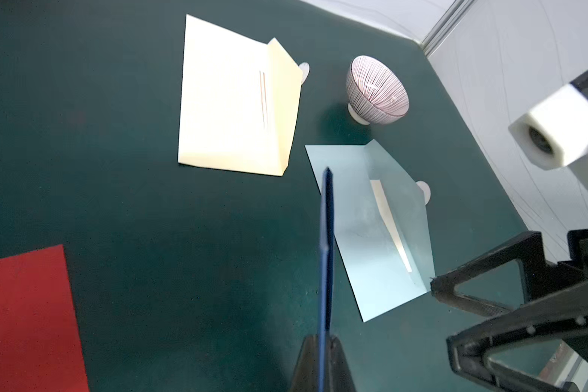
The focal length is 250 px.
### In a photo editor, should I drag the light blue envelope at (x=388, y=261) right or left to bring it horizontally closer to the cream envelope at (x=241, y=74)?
left

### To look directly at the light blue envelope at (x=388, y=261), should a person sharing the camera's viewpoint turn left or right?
right

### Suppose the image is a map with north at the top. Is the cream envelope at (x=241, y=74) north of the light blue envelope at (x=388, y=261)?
yes

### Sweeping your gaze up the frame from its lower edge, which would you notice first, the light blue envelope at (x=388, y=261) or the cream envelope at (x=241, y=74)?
the light blue envelope

